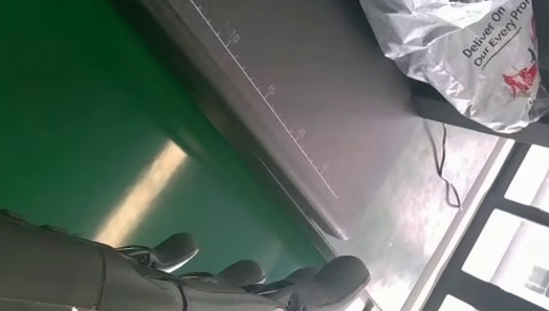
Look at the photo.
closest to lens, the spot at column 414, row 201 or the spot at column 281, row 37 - the spot at column 281, row 37
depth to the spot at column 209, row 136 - 35.5 centimetres
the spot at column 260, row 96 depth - 29.6 centimetres
